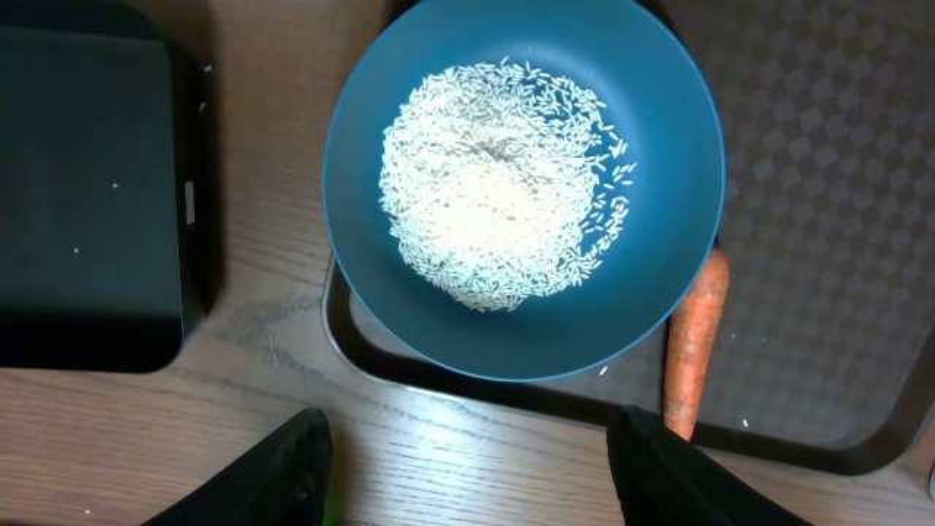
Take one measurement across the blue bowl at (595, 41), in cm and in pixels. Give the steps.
True span: about 20.5 cm
Opposite edges: (323, 190), (723, 190)
Apparent span = 723 - 323 = 400 px
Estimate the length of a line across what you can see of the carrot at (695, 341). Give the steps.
True span: about 2.6 cm
Opposite edges: (669, 335), (713, 346)
Apparent span = sqrt((713 - 669)^2 + (346 - 335)^2) = 45 px
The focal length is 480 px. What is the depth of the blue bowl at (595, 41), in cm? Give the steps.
Distance = focal length * true span / apparent span = 480 * 20.5 / 400 = 24.6 cm
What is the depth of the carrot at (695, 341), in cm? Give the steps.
Distance = focal length * true span / apparent span = 480 * 2.6 / 45 = 27.7 cm
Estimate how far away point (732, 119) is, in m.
0.282
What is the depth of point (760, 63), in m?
0.276
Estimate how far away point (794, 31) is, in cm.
27.3
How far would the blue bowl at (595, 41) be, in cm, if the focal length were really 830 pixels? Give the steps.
Distance = focal length * true span / apparent span = 830 * 20.5 / 400 = 42.5 cm
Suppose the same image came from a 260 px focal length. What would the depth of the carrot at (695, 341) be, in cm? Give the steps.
Distance = focal length * true span / apparent span = 260 * 2.6 / 45 = 15.0 cm
